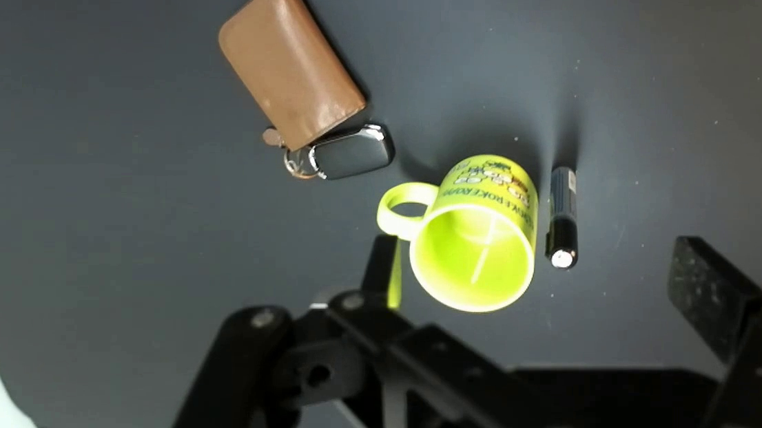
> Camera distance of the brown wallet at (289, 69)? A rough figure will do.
It's roughly 392 millimetres from the lens.
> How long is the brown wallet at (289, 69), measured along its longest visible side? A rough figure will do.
It comes to about 109 millimetres.
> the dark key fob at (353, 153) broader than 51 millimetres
no
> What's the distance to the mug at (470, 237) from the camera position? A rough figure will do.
It's 441 millimetres away.
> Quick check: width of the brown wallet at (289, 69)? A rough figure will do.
Something like 75 millimetres.
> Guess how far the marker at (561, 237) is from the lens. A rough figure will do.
Its depth is about 306 millimetres.
